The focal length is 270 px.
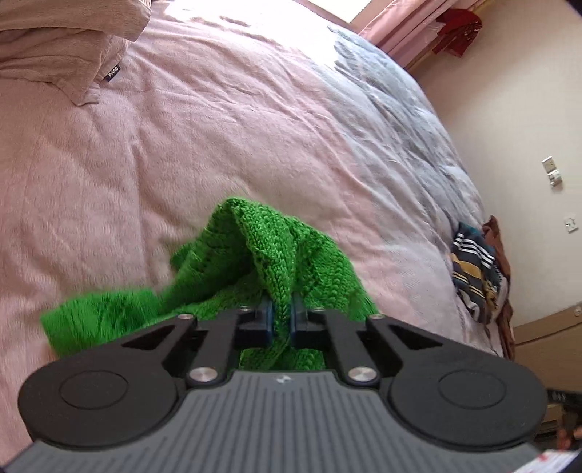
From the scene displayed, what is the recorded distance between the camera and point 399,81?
0.82 meters

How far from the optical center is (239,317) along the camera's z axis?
0.325 ft

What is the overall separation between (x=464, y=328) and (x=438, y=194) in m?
0.34

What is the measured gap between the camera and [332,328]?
0.286 feet

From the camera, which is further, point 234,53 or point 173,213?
point 234,53

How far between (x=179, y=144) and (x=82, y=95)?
0.470 feet

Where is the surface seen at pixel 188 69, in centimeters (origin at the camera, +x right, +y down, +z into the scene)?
(-13.7, -23.8, 32.5)

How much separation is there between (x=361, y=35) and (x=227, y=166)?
1810mm

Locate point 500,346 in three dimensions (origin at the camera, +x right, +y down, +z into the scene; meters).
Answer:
(0.648, 0.339, 0.556)

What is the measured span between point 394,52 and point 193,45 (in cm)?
180.9

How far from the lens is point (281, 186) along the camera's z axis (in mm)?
325

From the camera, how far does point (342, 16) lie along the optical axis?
4.531 feet

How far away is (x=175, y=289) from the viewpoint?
198 millimetres

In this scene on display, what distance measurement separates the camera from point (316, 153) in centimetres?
38.0

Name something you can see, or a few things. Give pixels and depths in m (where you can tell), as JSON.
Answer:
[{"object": "pink bedspread", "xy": [182, 146], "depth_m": 0.282}, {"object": "bright green knitted sweater", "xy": [269, 251]}, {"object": "cream wall", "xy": [517, 109]}]

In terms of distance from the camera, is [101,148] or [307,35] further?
[307,35]

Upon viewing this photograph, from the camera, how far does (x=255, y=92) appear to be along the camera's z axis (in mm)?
370

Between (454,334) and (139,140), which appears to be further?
(454,334)
